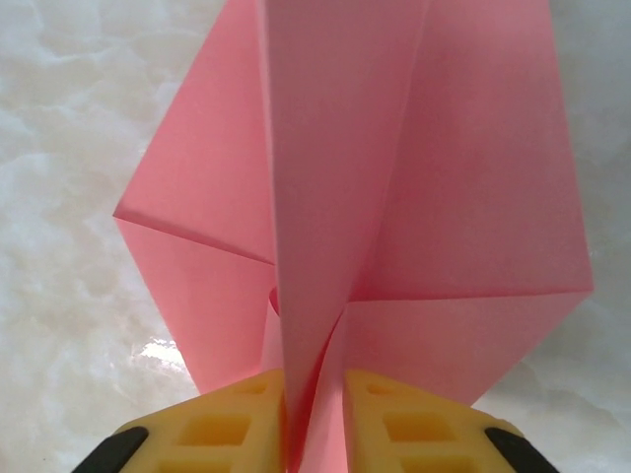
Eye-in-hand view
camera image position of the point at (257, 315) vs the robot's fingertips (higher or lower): higher
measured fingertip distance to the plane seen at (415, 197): 2 in
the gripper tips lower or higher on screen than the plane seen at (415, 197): lower
